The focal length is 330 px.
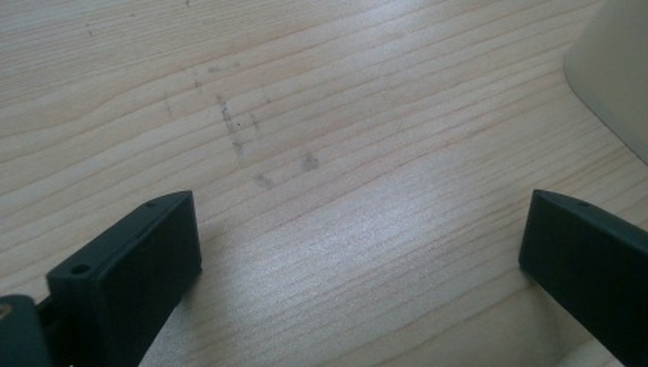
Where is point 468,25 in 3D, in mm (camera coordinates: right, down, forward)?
(78, -86, 178)

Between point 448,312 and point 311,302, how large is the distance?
0.050 meters

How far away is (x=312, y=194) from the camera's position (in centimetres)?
13.8

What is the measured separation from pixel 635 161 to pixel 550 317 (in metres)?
0.084

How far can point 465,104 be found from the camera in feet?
0.517

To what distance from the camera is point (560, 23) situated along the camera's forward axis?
18.0 cm

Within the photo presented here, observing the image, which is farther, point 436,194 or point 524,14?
point 524,14

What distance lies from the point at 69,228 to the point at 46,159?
0.121ft

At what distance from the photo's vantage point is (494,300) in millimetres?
122

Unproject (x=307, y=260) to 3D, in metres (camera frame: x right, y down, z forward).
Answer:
(-0.006, 0.029, 0.127)

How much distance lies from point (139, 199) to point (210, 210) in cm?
3.0

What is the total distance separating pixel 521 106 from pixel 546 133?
0.017 metres

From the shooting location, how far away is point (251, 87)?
0.528 ft

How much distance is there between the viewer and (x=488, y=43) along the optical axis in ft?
0.570

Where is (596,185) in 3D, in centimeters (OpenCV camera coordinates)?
(11.7, 0.1, 14.1)

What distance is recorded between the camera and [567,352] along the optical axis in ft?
0.376

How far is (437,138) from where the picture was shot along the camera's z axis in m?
0.150

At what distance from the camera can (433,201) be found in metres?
0.137

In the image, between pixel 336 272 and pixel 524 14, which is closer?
pixel 336 272

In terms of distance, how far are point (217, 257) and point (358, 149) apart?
0.242 feet
